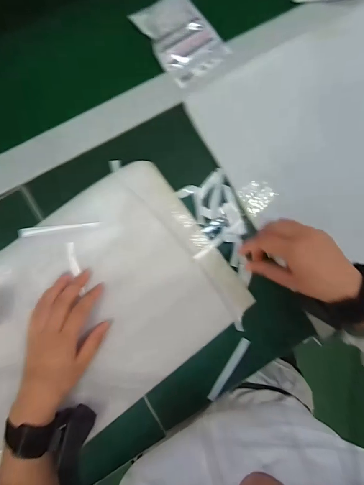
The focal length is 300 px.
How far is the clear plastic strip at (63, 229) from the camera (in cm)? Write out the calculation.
Edge pixels: (17, 234), (100, 222)
True size ≈ 11.2 cm
Size in pixels = √((100 − 17)² + (234 − 222)²) = 84 px
Distance = focal length × true size ÷ size in pixels = 300 × 11.2 ÷ 84 = 40.0 cm
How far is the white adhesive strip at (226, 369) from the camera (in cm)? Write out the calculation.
Edge pixels: (247, 339), (209, 400)
True size ≈ 10.3 cm
Size in pixels = √((247 − 209)² + (400 − 339)²) = 72 px
Distance = focal length × true size ÷ size in pixels = 300 × 10.3 ÷ 72 = 42.9 cm
